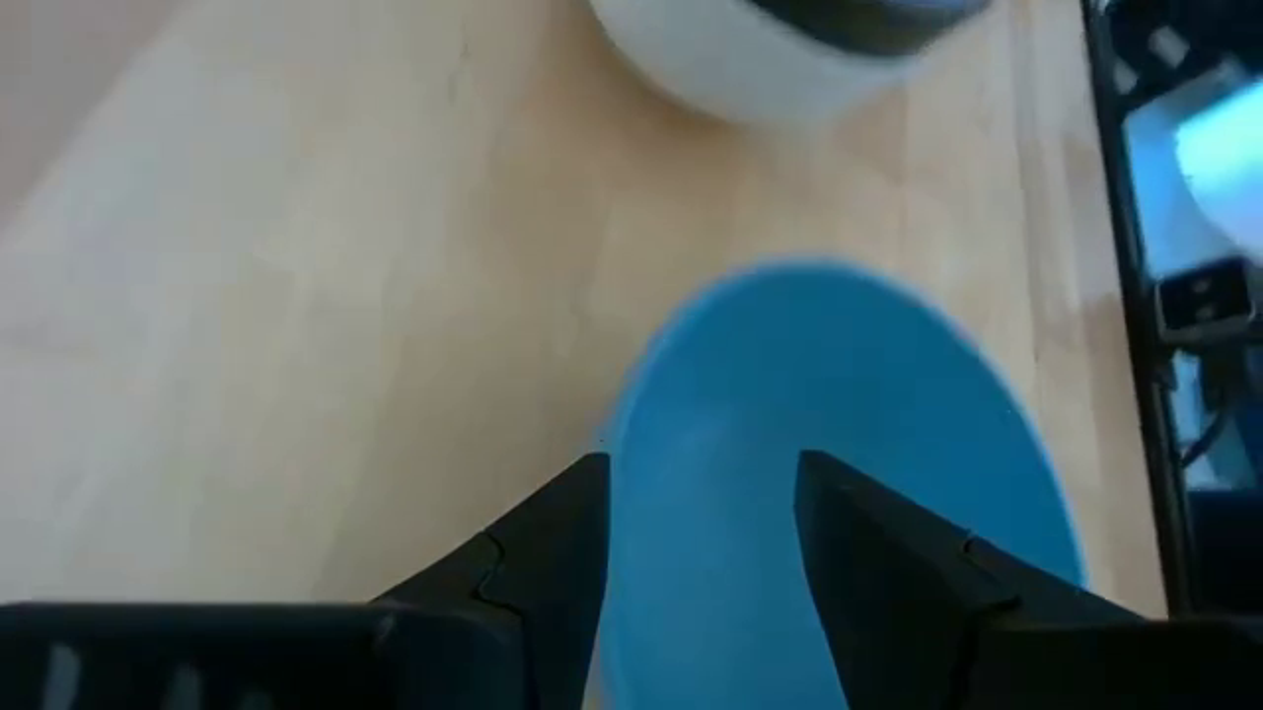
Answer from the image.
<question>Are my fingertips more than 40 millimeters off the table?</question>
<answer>Yep</answer>
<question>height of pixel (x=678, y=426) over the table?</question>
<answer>17 millimeters</answer>
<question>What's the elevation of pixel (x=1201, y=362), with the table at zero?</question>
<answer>36 millimeters</answer>
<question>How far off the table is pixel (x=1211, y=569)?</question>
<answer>19 millimeters</answer>
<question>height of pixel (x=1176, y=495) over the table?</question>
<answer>17 millimeters</answer>
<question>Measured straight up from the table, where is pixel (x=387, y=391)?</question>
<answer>0 millimeters</answer>
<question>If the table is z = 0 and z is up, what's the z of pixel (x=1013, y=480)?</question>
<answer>64 millimeters</answer>
